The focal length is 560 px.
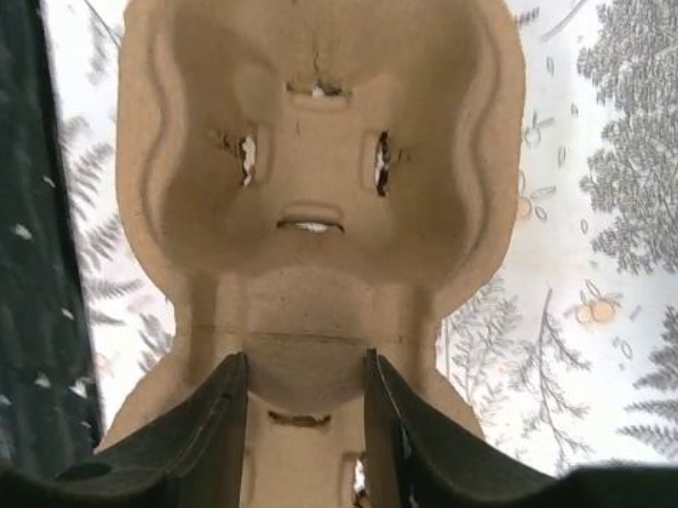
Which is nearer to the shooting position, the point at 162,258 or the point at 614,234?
the point at 162,258

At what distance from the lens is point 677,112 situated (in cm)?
24.0

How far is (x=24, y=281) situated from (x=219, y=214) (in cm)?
20.8

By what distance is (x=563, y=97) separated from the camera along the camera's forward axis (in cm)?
24.7

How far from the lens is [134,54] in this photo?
14.3 centimetres

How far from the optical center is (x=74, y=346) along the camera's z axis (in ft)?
1.05

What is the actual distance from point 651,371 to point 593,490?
26.5 cm

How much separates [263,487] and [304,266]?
0.281 feet

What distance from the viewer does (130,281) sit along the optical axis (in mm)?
302

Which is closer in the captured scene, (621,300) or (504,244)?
(504,244)

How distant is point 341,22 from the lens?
160mm

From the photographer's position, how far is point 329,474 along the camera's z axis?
0.19m

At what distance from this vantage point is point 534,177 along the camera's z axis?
25.5 cm

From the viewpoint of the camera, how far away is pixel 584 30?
24.1 cm

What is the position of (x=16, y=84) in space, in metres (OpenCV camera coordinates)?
(-0.172, -0.090, 0.295)

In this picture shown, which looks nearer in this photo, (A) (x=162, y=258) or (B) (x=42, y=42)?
(A) (x=162, y=258)

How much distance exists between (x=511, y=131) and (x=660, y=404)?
18.9 cm

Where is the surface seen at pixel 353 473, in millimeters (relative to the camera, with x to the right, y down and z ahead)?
(5, 75, 188)

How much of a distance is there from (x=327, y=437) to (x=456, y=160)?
0.10 m

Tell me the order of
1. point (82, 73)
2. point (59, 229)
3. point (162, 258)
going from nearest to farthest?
1. point (162, 258)
2. point (82, 73)
3. point (59, 229)

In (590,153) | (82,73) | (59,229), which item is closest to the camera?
(590,153)

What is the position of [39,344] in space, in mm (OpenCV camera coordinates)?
(-181, 54, 325)

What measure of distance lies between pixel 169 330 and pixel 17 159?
12.6cm
